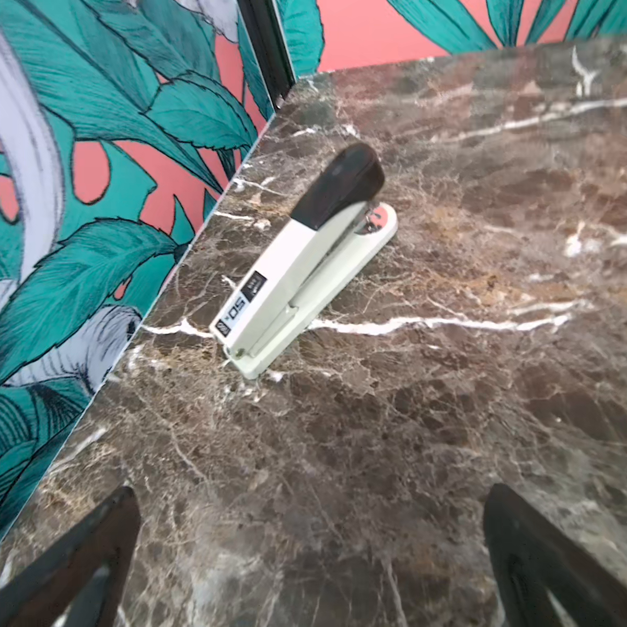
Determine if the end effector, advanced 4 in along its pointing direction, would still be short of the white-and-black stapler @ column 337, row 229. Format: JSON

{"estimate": true}

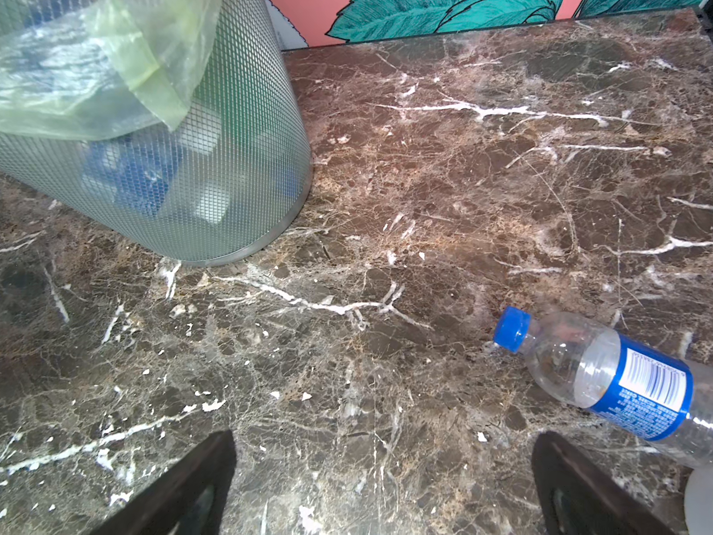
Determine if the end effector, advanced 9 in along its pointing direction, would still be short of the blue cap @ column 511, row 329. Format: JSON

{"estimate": false}

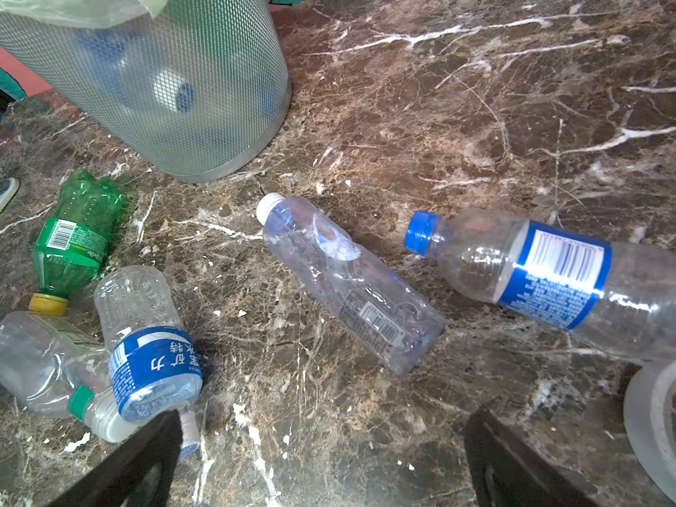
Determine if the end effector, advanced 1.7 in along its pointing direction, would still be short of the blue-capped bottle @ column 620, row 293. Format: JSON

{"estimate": true}

